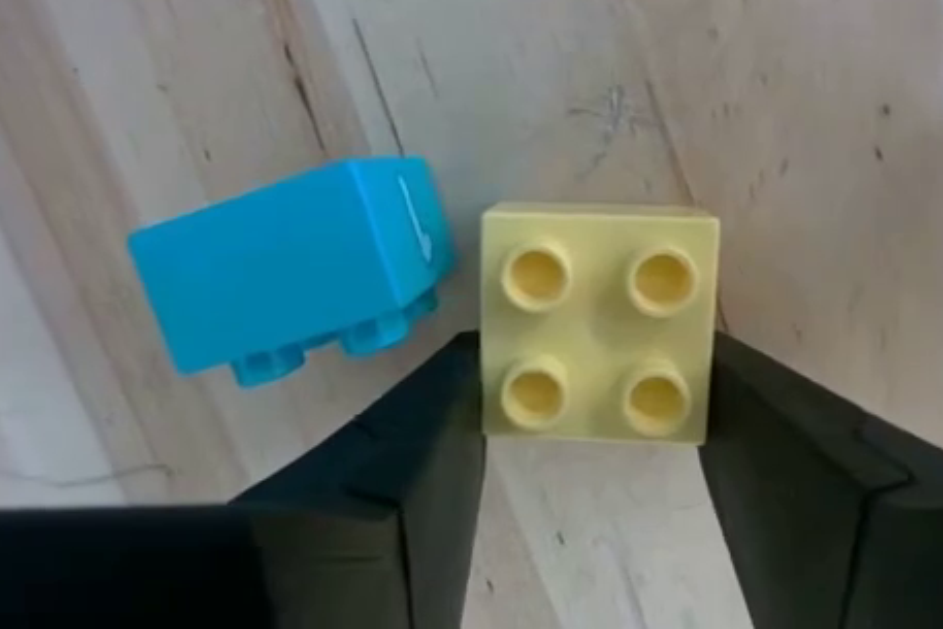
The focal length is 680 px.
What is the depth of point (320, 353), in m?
0.110
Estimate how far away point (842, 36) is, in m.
0.096
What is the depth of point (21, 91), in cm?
10.8
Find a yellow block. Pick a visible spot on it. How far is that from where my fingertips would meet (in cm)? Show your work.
Where the fingertips would meet: at (603, 369), depth ≈ 10.9 cm
Yellow block: at (599, 318), depth ≈ 8.7 cm
Forward = object depth − fingertip depth = 8.7 − 10.9 = -2.2 cm
Right of the fingertips ≈ -0.3 cm
Down from the fingertips ≈ -1.0 cm
Distance = √(forward² + right² + down²) = √((-2.2)² + (-0.3)² + (-1.0)²) = 2.4 cm
